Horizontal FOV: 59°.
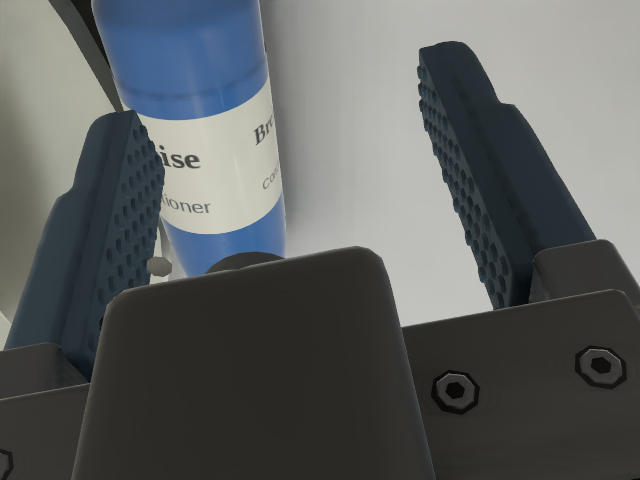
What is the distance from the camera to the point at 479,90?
0.334 ft

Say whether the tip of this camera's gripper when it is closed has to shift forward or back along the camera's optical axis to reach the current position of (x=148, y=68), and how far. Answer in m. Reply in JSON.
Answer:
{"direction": "forward", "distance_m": 0.038}

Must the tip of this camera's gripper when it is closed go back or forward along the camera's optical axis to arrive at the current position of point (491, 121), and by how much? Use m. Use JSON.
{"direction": "back", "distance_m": 0.030}

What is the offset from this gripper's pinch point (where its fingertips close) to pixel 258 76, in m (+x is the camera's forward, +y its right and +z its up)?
(0.056, -0.012, 0.024)

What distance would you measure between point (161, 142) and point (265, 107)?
3.6 centimetres

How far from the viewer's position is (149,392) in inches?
1.67

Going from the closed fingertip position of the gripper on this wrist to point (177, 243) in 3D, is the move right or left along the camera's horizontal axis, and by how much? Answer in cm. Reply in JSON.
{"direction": "left", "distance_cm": 4.8}

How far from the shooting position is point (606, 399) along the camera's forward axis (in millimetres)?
54

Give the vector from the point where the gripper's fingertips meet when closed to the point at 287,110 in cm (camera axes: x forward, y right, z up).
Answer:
(9.8, -0.5, 2.3)

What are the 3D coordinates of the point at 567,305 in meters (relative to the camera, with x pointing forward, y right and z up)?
(0.061, 0.027, -0.007)

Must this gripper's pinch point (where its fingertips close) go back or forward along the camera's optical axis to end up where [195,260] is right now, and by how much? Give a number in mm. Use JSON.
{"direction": "forward", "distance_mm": 100}

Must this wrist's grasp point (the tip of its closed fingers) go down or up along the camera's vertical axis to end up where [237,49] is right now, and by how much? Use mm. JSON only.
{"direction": "up", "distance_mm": 28}

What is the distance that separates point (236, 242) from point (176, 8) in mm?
90

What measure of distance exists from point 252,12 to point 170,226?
88 millimetres

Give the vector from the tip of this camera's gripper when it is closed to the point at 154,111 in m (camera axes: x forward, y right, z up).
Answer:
(0.049, -0.043, 0.011)

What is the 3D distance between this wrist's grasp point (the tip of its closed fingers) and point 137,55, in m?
0.061

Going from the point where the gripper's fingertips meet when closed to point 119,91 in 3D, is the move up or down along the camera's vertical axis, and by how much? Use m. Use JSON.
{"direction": "up", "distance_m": 0.019}

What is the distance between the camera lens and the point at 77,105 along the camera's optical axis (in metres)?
0.200

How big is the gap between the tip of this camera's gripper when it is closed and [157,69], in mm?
58

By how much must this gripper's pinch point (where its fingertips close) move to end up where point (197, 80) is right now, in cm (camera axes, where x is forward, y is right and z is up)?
(4.1, -2.8, 1.9)
